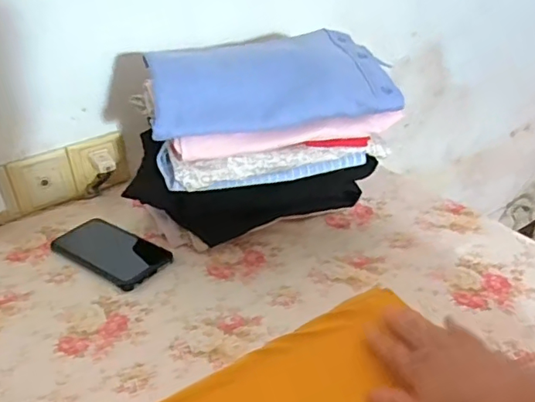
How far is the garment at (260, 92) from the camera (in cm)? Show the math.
Edge pixels: (152, 123), (400, 90)
Real size ≈ 31.3 cm
Size in pixels = √((400 − 152)² + (123 − 90)²) = 250 px
Focal length ≈ 540 px
Depth = focal length × real size ÷ size in pixels = 540 × 31.3 ÷ 250 = 67.6 cm
